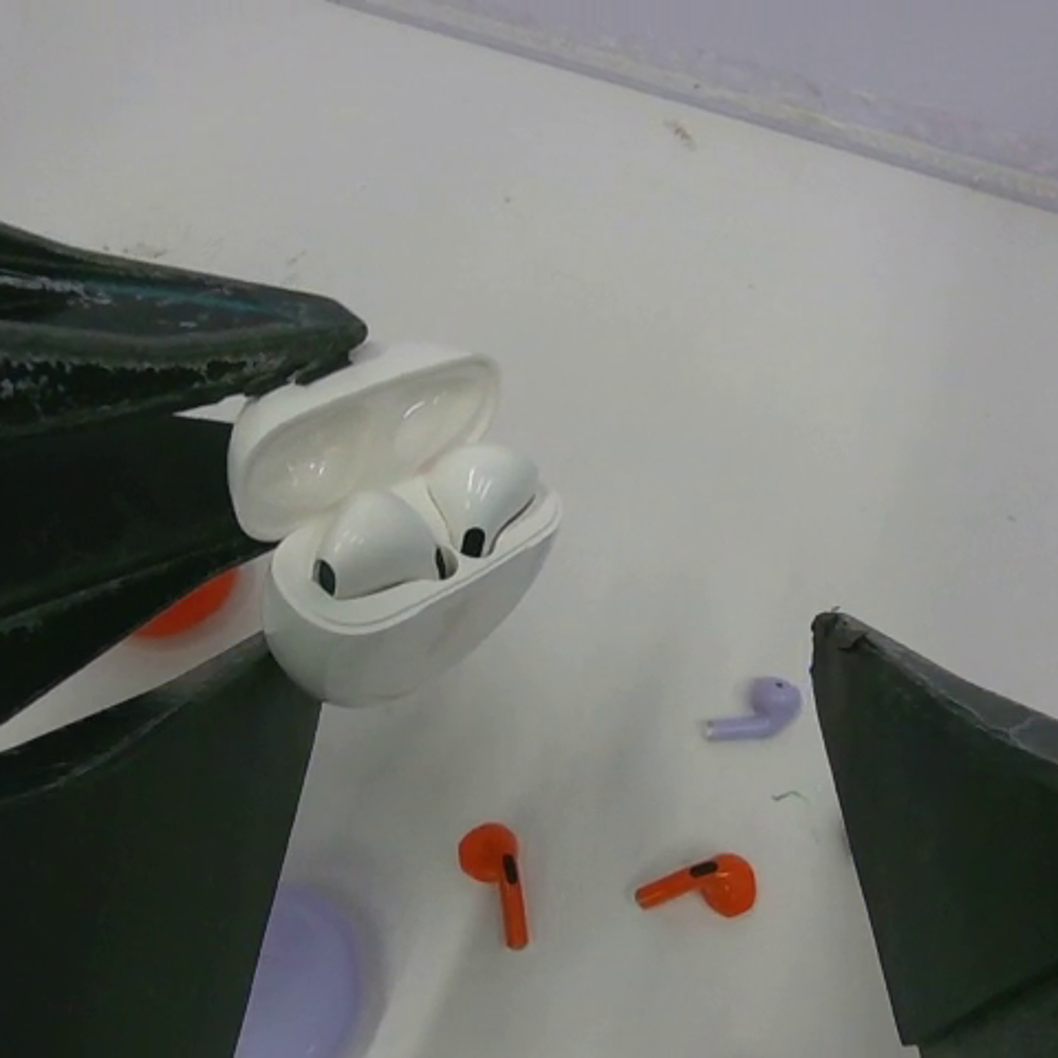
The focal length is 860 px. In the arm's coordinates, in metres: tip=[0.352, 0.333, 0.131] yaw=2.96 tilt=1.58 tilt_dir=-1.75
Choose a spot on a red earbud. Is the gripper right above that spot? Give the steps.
Red earbud: at (721, 880)
Going straight down, the gripper lands at: (532, 859)
Offset right in the picture ≈ 0.050 m
Offset up in the picture ≈ -0.008 m
Picture right, in the arm's axes = (cos(yaw), sin(yaw)) = (cos(2.96), sin(2.96)) = (-0.984, 0.181)
Picture up, in the arm's axes = (-sin(yaw), cos(yaw)) = (-0.181, -0.984)
Move = offset right × picture right + offset up × picture up = 0.050 × (-0.984, 0.181) + (-0.008) × (-0.181, -0.984) = (-0.048, 0.017) m
Goal = tip + move = (0.352, 0.333) + (-0.048, 0.017) = (0.304, 0.350) m
Distance to move = √((-0.048)² + 0.017²) = 0.051 m
Lined up (within 0.02 m)? 0.051 ≥ 0.02, so no
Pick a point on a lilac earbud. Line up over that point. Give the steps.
Lilac earbud: at (776, 704)
Going straight down, the gripper lands at: (532, 859)
Offset right in the picture ≈ 0.073 m
Offset up in the picture ≈ 0.046 m
Picture right, in the arm's axes = (cos(yaw), sin(yaw)) = (cos(2.96), sin(2.96)) = (-0.984, 0.181)
Picture up, in the arm's axes = (-sin(yaw), cos(yaw)) = (-0.181, -0.984)
Move = offset right × picture right + offset up × picture up = 0.073 × (-0.984, 0.181) + 0.046 × (-0.181, -0.984) = (-0.080, -0.032) m
Goal = tip + move = (0.352, 0.333) + (-0.080, -0.032) = (0.272, 0.301) m
Distance to move = √((-0.080)² + (-0.032)²) = 0.086 m
Already lined up (within 0.02 m)? 0.086 ≥ 0.02, so no
